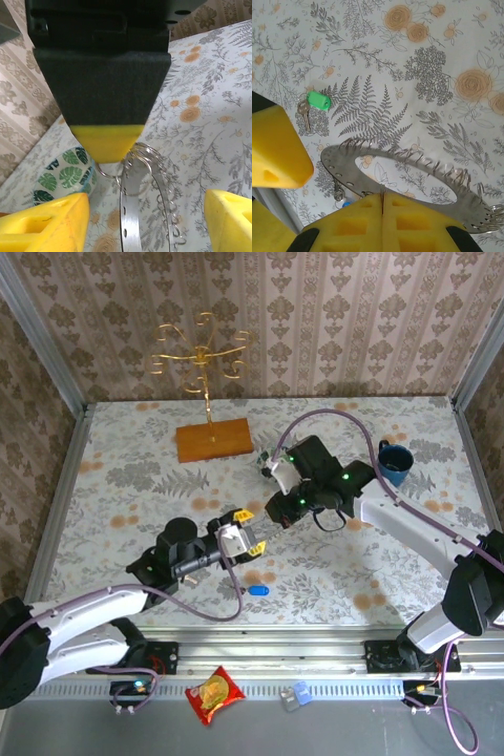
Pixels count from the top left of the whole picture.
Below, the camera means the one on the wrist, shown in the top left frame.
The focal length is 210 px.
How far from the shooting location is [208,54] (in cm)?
48.8

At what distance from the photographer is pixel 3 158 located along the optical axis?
1.858 ft

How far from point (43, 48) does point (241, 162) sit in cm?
26.8

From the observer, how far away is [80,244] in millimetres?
86

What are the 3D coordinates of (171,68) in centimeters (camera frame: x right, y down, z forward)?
(12.0, -15.2, 53.1)

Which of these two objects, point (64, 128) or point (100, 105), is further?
point (64, 128)

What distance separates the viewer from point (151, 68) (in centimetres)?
8.9

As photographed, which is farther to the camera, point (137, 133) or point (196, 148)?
point (196, 148)

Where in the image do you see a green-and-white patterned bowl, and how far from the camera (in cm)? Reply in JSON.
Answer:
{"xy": [62, 176], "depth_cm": 39.6}

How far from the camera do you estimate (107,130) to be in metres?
0.098

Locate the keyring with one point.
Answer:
[130,210]

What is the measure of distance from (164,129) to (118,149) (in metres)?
0.282

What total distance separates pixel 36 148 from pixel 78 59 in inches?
22.43

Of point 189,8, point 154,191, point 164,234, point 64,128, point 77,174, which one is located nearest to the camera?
point 189,8

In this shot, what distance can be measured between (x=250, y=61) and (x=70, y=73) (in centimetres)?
42.3

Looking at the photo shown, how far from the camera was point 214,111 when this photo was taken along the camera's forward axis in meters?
0.350

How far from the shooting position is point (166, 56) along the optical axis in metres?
0.090

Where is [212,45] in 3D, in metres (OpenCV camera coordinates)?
(0.223, -0.207, 0.509)

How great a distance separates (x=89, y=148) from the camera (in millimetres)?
107
